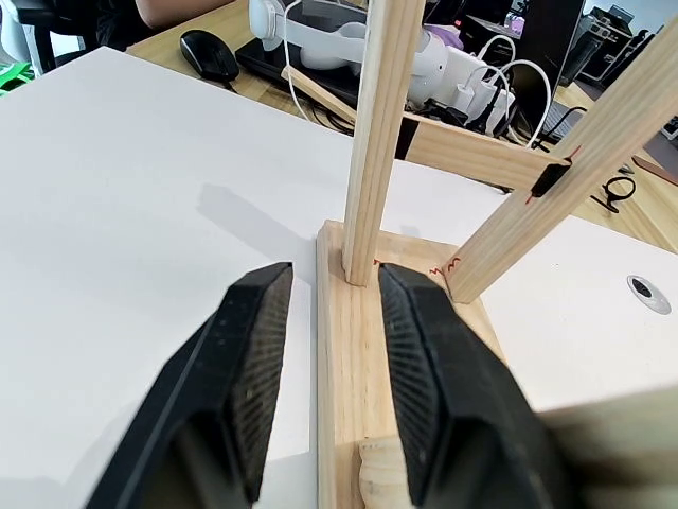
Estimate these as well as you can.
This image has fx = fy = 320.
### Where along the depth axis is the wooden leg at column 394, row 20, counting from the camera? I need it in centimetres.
Approximately 13.3 cm

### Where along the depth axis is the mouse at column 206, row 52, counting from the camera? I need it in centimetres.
Approximately 43.6 cm

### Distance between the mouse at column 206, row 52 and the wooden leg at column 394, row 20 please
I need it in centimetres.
Approximately 40.8 cm

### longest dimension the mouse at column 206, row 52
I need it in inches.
Approximately 3.6 in

